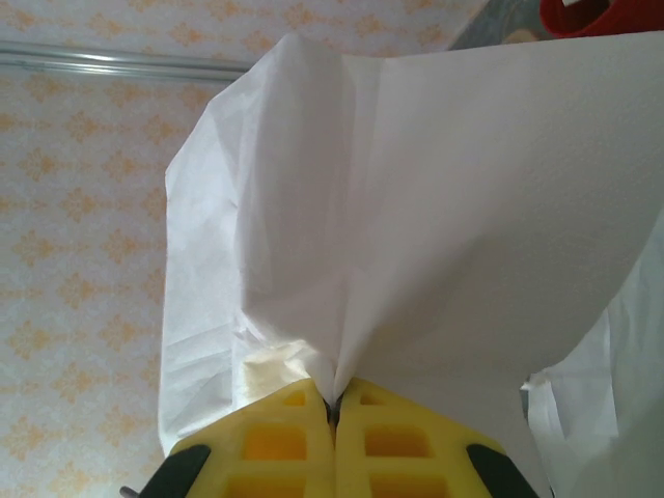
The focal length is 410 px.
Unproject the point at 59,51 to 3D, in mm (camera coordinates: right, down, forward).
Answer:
(-475, -333, 689)

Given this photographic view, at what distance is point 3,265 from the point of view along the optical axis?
62.3 centimetres

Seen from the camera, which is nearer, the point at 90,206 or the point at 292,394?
the point at 292,394

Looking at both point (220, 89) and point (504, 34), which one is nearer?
point (504, 34)

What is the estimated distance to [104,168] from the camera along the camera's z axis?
2.274ft

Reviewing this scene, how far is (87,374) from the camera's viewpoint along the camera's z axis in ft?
2.048

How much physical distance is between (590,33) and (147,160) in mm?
669

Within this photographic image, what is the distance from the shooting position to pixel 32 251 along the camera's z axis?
63.7cm

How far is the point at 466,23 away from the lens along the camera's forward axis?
2.321 feet

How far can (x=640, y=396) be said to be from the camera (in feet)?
0.763

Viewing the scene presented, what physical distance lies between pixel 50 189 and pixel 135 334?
0.278 metres

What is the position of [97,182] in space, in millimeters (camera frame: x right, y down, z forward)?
(-407, -108, 685)

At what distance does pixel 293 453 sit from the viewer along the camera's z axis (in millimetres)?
72

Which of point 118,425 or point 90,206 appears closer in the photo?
point 118,425

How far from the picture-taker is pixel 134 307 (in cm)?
66.3

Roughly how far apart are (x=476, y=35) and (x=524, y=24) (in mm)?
115

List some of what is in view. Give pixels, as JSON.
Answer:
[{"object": "bag", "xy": [467, 208]}]

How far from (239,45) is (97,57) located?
0.812 ft
